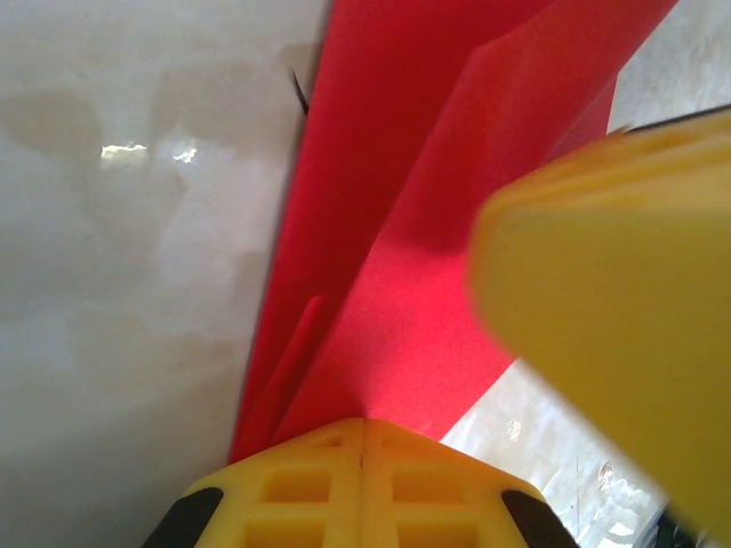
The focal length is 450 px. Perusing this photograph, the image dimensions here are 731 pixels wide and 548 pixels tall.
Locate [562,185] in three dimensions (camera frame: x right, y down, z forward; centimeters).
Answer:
(2.7, -1.2, 5.9)

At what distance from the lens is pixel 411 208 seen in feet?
0.285

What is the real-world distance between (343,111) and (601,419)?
5.6cm

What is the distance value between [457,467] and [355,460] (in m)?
0.016

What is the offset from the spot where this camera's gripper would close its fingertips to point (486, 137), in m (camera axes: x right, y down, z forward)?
(0.026, -0.064, 0.002)

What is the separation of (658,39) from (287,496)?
6.65 inches

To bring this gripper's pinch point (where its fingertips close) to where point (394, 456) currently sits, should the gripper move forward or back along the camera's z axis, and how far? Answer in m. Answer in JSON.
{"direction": "back", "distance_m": 0.020}

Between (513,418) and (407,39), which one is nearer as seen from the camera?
(407,39)

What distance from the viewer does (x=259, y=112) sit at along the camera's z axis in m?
0.064

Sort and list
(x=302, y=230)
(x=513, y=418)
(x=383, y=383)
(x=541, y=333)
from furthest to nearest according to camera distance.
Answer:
(x=513, y=418)
(x=383, y=383)
(x=302, y=230)
(x=541, y=333)

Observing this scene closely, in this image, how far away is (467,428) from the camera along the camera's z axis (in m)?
0.122

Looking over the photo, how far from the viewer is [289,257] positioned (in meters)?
0.073

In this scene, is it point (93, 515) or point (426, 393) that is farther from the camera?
point (426, 393)

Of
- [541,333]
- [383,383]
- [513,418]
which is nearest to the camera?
[541,333]

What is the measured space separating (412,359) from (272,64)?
0.065 metres

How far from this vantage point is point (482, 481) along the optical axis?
66 millimetres

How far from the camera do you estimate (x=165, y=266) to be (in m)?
0.061

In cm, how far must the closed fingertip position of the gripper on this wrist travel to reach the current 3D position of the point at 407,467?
2.5

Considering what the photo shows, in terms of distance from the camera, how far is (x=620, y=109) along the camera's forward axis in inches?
5.36

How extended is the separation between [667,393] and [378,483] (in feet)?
0.132

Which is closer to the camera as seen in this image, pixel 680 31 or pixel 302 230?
pixel 302 230

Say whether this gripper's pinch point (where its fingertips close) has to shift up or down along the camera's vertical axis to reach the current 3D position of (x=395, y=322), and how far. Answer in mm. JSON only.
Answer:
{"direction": "up", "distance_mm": 25}

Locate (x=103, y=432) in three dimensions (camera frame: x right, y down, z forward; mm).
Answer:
(-35, 21, 61)

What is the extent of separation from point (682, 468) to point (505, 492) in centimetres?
2.7

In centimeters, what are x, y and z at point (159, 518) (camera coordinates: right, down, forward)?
(-3.1, 3.8, 6.9)

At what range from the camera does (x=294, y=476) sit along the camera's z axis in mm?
71

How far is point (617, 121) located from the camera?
0.136m
